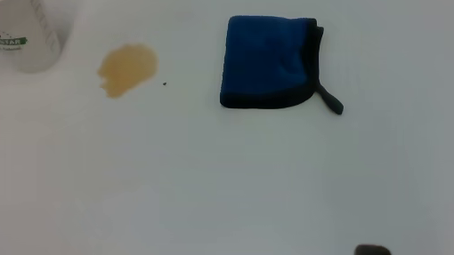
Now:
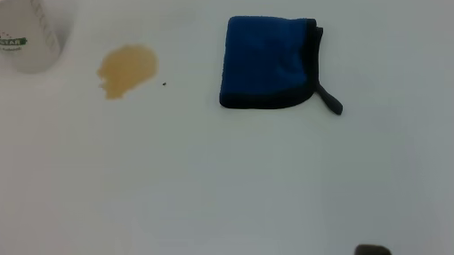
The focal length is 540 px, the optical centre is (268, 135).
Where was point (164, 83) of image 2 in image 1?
[164, 83]
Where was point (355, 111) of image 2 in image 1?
[356, 111]
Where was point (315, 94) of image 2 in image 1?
[316, 94]
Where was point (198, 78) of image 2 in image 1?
[198, 78]
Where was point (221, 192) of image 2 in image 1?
[221, 192]
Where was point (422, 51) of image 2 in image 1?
[423, 51]
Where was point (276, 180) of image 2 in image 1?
[277, 180]
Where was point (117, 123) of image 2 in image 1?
[117, 123]
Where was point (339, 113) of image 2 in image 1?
[340, 113]
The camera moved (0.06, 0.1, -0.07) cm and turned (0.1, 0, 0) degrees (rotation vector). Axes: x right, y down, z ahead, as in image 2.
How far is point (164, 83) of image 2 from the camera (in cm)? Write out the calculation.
Same point in image 1: (164, 83)
Lens distortion: small
With the camera's turn undone = (164, 83) rotated by (-0.1, 0, 0) degrees = (164, 84)
Parallax in y = 84 - 83 = 1 px, too small to triangulate
Estimated depth ~ 59.6 cm
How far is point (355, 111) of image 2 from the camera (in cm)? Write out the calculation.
Same point in image 1: (356, 111)
Lens distortion: small
With the camera's turn undone = (356, 111) rotated by (-0.1, 0, 0) degrees = (356, 112)
Parallax in x = 356 - 355 = 1 px, too small to triangulate
Estimated depth ~ 56.6 cm
